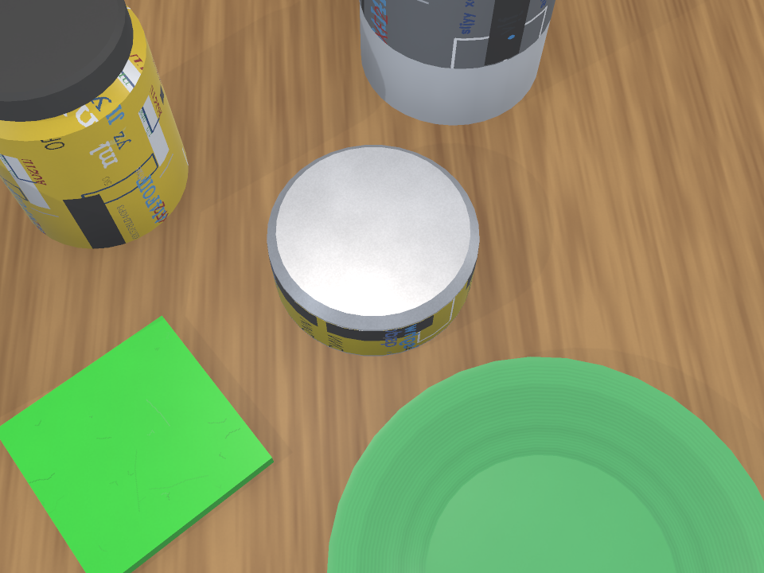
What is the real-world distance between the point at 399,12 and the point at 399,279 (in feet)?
0.366

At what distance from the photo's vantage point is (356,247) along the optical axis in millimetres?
337

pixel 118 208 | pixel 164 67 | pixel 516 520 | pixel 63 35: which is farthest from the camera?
pixel 164 67

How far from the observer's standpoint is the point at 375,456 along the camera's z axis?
31.8 centimetres

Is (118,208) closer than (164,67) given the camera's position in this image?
Yes

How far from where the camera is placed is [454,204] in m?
0.345

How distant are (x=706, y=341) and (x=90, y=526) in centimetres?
25.4

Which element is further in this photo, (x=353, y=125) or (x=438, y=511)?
(x=353, y=125)

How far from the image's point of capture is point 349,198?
13.64 inches

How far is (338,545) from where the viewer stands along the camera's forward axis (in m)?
0.304

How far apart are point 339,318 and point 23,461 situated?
0.433 ft

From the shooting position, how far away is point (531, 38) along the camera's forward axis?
0.370 m

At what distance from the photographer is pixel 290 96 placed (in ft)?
1.353

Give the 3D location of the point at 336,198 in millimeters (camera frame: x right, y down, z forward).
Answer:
(-18, -35, 346)

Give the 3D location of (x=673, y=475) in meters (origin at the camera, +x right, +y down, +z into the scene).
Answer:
(0.109, 0.071, 0.322)

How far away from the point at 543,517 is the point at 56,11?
252 mm

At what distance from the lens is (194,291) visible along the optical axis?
367 mm
